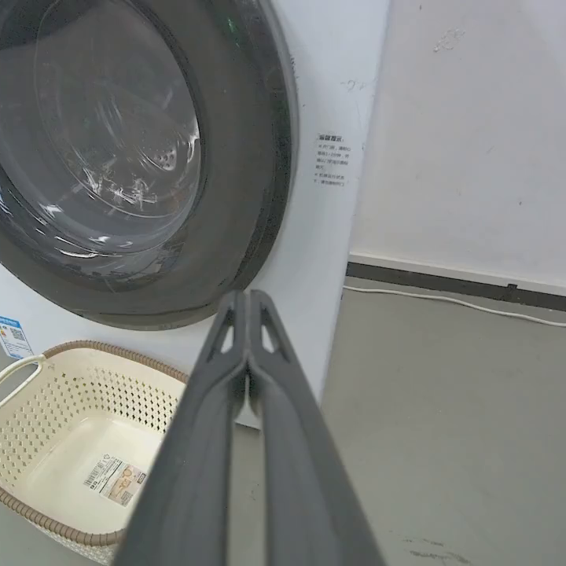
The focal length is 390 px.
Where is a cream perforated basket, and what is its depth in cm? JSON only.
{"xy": [56, 449], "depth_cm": 62.9}
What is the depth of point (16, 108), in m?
0.480
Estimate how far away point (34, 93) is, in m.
0.464
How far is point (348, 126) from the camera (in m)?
0.338
